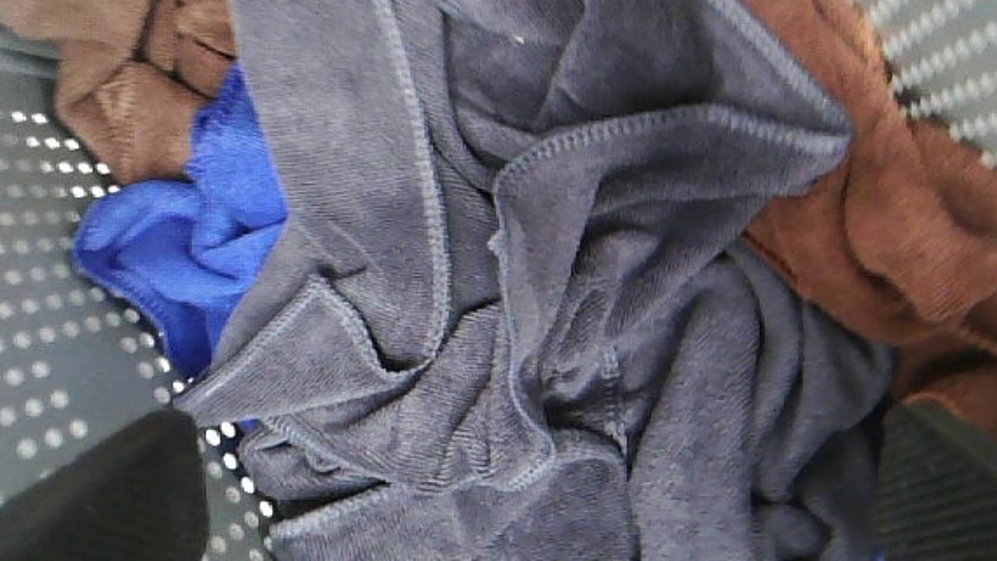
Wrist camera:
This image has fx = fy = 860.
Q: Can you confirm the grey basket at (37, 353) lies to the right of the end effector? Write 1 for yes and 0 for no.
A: 0
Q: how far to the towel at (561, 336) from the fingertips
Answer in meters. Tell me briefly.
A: The fingertips are 0.159 metres from the towel at (561, 336).
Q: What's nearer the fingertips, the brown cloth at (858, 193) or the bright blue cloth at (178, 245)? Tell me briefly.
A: The closer one is the brown cloth.
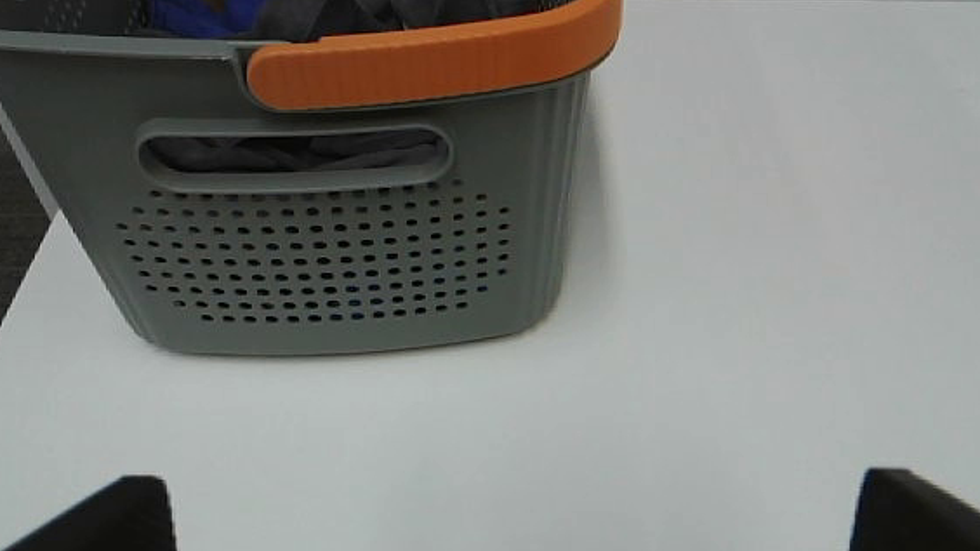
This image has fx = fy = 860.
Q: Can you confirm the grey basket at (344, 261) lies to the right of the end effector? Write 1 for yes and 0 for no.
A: 0
